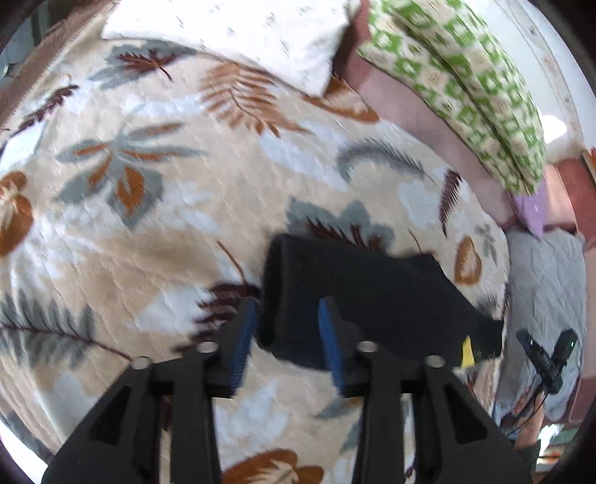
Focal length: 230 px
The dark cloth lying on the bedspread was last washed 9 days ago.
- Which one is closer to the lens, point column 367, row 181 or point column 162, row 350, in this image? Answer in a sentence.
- Point column 162, row 350 is nearer.
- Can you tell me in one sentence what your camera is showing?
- My gripper is over a leaf-patterned bedspread with a dark piece of fabric lying on it, with pillows along the far side and a hand holding a black device at the right.
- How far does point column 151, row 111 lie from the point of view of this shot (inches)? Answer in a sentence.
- The camera is 7.8 in from point column 151, row 111.
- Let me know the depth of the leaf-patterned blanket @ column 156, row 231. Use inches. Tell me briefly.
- 6.7 in or so.
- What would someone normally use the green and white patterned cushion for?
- It is normally used to rest or support the head or body.
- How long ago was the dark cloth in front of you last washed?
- 9 days ago
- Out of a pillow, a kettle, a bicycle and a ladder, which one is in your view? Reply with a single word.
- Pillow
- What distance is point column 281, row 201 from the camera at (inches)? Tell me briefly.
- Roughly 9.1 in from the viewpoint.
